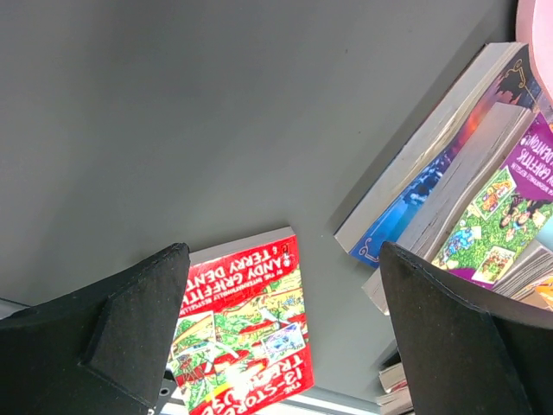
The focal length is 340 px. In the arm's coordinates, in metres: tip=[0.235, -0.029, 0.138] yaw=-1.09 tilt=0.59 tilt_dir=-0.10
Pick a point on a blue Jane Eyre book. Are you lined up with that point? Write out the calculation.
Blue Jane Eyre book: at (498, 77)
Going straight down, the gripper lands at: (228, 174)
Gap right in the image ~ 0.207 m
Gap up in the image ~ 0.068 m
Image right, in the arm's axes = (cos(yaw), sin(yaw)) = (cos(-1.09), sin(-1.09)) = (0.462, -0.887)
Image up, in the arm's axes = (-sin(yaw), cos(yaw)) = (0.887, 0.462)
Move = gap right * image right + gap up * image up = 0.207 * (0.462, -0.887) + 0.068 * (0.887, 0.462) = (0.156, -0.152) m
Target = tip + move = (0.235, -0.029) + (0.156, -0.152) = (0.391, -0.181) m
Distance to move = sqrt(0.156**2 + (-0.152)**2) = 0.218 m
Lined up (within 0.02 m)? 0.218 >= 0.02, so no
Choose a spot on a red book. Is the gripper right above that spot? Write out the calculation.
Red book: at (240, 354)
Going straight down, the gripper lands at: (228, 174)
Gap right in the image ~ -0.004 m
Gap up in the image ~ -0.169 m
Image right, in the arm's axes = (cos(yaw), sin(yaw)) = (cos(-1.09), sin(-1.09)) = (0.462, -0.887)
Image up, in the arm's axes = (-sin(yaw), cos(yaw)) = (0.887, 0.462)
Move = gap right * image right + gap up * image up = -0.004 * (0.462, -0.887) + (-0.169) * (0.887, 0.462) = (-0.152, -0.075) m
Target = tip + move = (0.235, -0.029) + (-0.152, -0.075) = (0.083, -0.104) m
Distance to move = sqrt((-0.152)**2 + (-0.075)**2) = 0.169 m
Lined up (within 0.02 m)? 0.169 >= 0.02, so no
